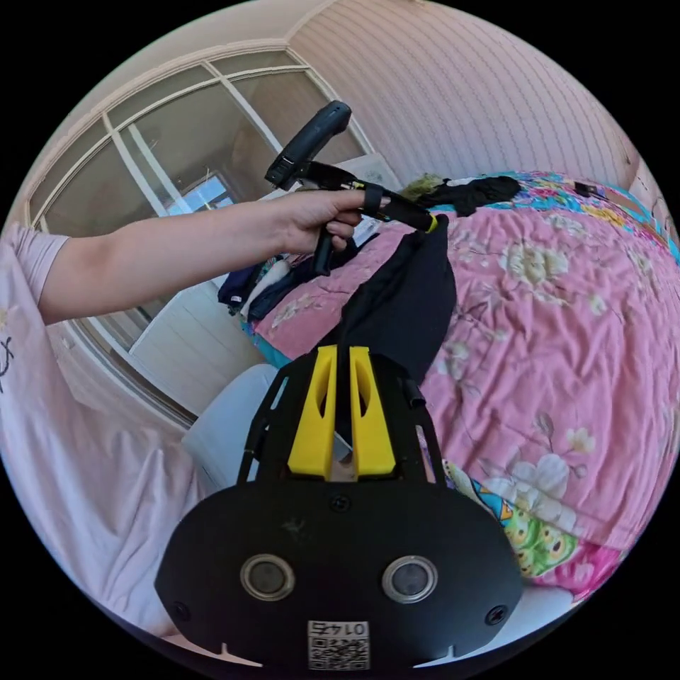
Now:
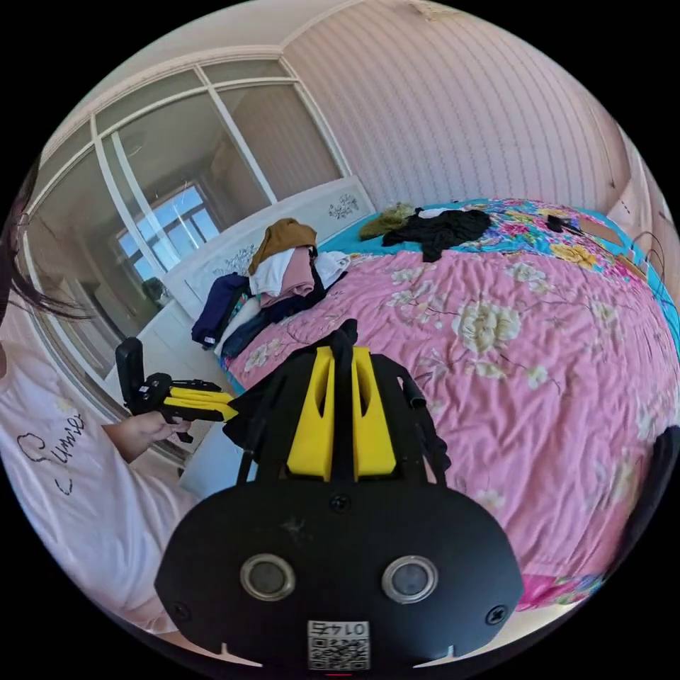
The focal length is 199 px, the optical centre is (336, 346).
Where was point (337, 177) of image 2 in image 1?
[360, 154]
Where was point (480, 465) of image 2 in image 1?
[564, 396]
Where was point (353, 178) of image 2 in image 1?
[376, 155]
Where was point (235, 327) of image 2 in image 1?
[262, 288]
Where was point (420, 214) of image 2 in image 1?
[448, 183]
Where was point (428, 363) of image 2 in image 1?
[480, 293]
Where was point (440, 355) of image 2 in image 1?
[492, 287]
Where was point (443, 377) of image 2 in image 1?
[501, 306]
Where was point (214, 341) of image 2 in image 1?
[241, 301]
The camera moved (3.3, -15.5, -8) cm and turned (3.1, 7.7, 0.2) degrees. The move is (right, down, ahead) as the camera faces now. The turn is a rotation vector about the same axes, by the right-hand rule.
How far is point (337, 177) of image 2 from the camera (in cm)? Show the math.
In image 1: (360, 154)
Lens distortion: too large to triangulate
Depth ≈ 221.7 cm
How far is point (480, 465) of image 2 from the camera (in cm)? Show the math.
In image 1: (564, 396)
Lens distortion: too large to triangulate
Depth ≈ 29.6 cm
